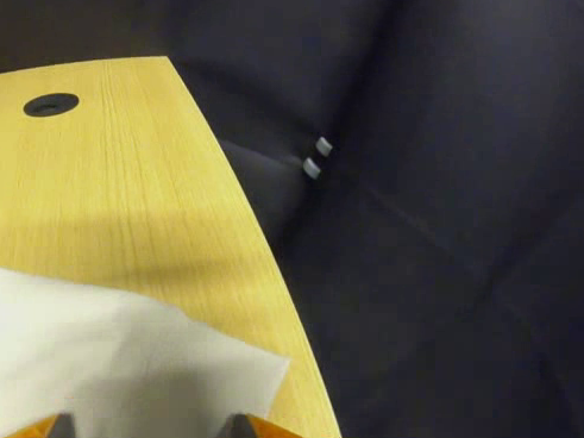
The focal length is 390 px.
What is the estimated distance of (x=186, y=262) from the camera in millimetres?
196

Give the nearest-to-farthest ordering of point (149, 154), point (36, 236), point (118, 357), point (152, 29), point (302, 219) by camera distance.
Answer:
point (118, 357) → point (36, 236) → point (149, 154) → point (152, 29) → point (302, 219)

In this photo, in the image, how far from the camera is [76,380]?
0.13 m

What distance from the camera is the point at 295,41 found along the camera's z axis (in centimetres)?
45.2

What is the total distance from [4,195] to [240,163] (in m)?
0.39

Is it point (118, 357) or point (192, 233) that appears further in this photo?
point (192, 233)

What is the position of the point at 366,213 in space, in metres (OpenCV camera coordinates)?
(0.098, -0.009, 0.488)

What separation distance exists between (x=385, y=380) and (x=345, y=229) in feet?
0.81

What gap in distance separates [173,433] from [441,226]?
371 mm

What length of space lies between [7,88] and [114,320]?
0.36 m

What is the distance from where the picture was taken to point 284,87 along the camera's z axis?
501 mm

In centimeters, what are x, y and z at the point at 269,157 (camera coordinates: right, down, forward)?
(-3.1, -10.5, 58.0)

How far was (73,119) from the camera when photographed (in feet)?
0.93

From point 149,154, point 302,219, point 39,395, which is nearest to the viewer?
point 39,395

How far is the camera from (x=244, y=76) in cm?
47.7

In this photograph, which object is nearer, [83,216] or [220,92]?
[83,216]

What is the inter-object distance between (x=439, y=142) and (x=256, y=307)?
31.4 centimetres

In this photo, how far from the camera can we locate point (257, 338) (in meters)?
0.18

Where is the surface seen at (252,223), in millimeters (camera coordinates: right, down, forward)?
(-24, 3, 237)

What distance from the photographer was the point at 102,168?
239 mm

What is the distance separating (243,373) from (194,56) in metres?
0.43

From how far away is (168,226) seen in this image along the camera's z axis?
213 millimetres
